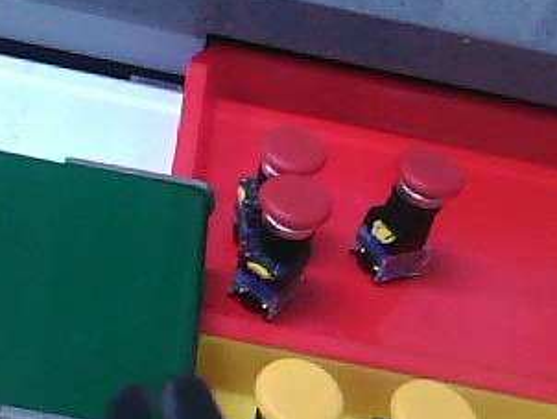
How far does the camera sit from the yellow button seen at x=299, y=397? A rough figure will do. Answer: roughly 0.38 meters
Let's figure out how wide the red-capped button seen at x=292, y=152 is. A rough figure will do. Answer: roughly 0.04 meters
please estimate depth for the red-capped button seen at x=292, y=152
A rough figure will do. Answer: roughly 0.49 meters
